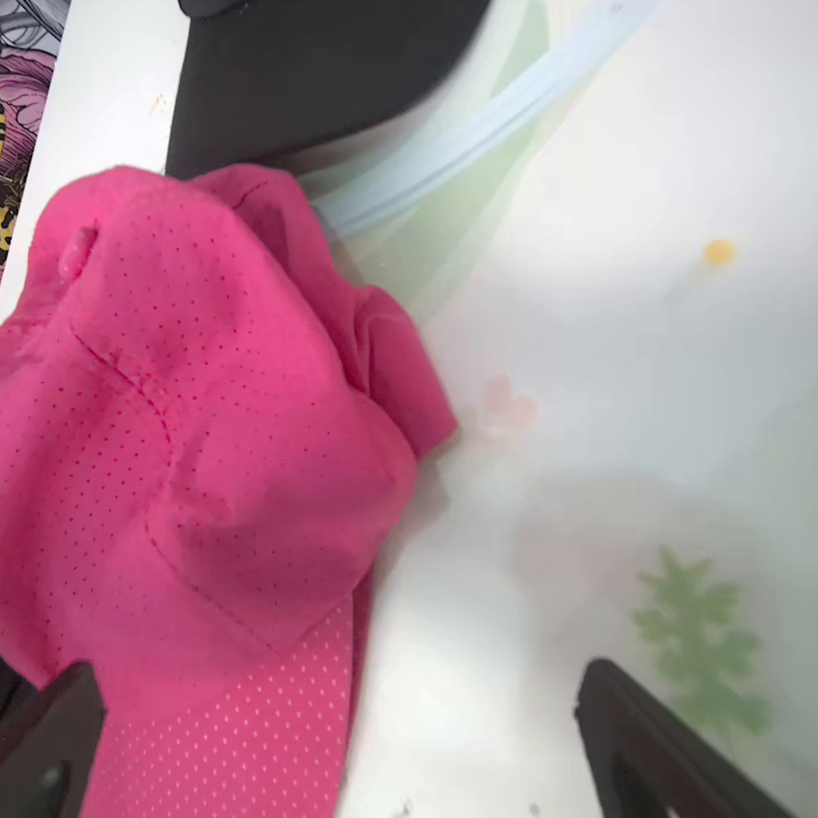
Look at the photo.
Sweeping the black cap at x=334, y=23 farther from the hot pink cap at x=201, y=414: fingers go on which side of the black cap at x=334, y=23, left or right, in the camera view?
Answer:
Left.
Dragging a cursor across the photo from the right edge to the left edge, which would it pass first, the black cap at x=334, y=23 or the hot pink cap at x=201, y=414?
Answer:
The black cap.
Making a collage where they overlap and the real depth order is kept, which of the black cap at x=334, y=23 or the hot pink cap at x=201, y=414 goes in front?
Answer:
The hot pink cap.
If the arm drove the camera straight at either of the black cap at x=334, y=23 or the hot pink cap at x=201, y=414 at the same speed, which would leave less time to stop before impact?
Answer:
The hot pink cap.
